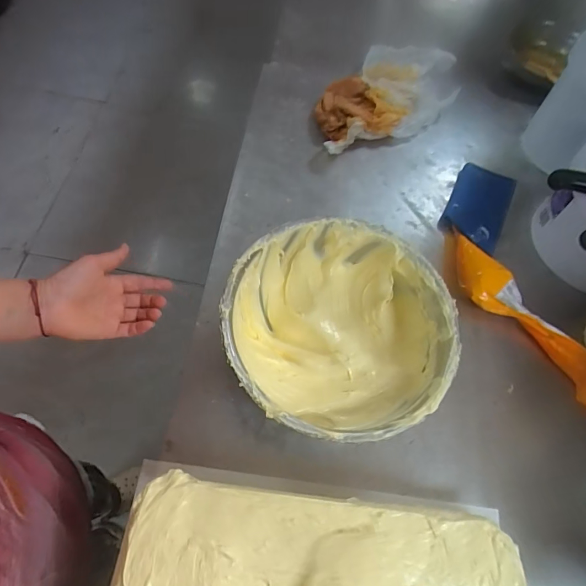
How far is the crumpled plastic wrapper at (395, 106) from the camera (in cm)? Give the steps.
Endpoints: (316, 121), (459, 87)
Actual span ~ 25.1 cm
Span in pixels = sqrt((459 - 316)**2 + (121 - 87)**2) = 147 px
Focal length ~ 410 px
Distance = focal length * actual span / span in pixels = 410 * 25.1 / 147 = 70.0 cm
